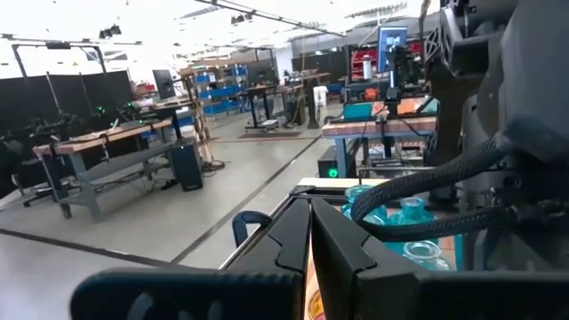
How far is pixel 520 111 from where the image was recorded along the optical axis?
3.82 inches

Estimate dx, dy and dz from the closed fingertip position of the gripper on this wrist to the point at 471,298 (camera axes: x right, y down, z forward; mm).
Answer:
(13, -2, -74)

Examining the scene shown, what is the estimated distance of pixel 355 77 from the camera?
11.098 feet

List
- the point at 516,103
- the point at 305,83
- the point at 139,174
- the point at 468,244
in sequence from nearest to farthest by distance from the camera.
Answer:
1. the point at 516,103
2. the point at 468,244
3. the point at 139,174
4. the point at 305,83

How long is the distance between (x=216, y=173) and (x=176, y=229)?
146.8cm

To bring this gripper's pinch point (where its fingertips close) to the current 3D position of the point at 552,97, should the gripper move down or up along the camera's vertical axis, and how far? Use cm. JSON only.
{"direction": "up", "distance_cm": 3.9}

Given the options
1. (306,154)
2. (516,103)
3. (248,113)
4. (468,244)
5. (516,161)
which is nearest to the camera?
(516,103)

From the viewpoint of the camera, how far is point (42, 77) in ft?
11.326

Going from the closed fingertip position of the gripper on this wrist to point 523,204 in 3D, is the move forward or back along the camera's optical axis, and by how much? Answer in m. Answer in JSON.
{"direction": "forward", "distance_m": 0.025}

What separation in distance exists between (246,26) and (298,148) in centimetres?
253.7

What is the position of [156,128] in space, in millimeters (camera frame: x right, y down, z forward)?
(-1630, -424, 3590)

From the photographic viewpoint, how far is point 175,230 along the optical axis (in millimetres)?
2605

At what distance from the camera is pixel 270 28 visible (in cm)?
524.7

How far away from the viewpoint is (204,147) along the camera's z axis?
4805 mm

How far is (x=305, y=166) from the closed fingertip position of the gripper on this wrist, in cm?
370.6

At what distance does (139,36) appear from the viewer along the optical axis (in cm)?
500.5

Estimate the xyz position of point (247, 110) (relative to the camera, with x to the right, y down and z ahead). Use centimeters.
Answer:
(-83.2, -110.8, 619.0)

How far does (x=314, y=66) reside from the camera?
543.2 cm

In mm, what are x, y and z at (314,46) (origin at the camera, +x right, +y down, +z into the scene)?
(516, -2142, 5321)

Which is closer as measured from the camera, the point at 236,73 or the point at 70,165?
the point at 70,165

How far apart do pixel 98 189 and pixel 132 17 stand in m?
3.152

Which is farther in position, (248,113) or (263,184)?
(248,113)

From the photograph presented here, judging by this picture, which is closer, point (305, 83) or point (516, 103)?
point (516, 103)

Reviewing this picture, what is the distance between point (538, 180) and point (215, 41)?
19.238ft

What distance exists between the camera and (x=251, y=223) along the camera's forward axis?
2.294ft

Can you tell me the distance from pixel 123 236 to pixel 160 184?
1310mm

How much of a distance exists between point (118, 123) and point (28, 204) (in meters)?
1.750
